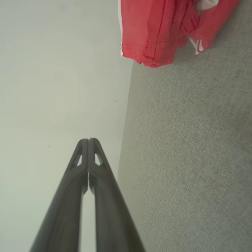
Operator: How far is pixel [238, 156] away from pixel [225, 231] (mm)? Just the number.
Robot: 72
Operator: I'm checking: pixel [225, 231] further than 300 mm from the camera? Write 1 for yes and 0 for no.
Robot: 0
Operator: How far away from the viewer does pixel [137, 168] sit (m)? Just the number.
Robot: 0.370
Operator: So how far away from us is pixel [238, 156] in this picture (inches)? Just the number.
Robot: 6.2
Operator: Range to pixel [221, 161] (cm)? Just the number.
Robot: 17.2
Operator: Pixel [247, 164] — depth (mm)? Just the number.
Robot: 150
